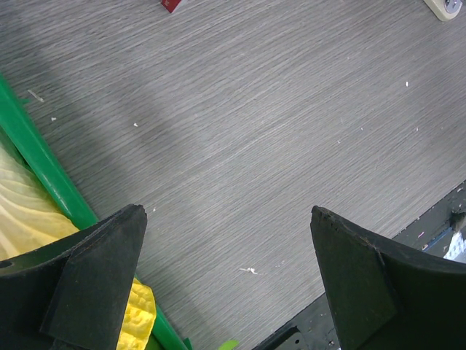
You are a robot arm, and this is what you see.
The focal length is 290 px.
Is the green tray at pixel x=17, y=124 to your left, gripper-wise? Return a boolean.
true
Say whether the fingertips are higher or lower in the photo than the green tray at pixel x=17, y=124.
In the photo, the fingertips appear lower than the green tray at pixel x=17, y=124.
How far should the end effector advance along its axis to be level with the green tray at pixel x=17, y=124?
Still 0.032 m.
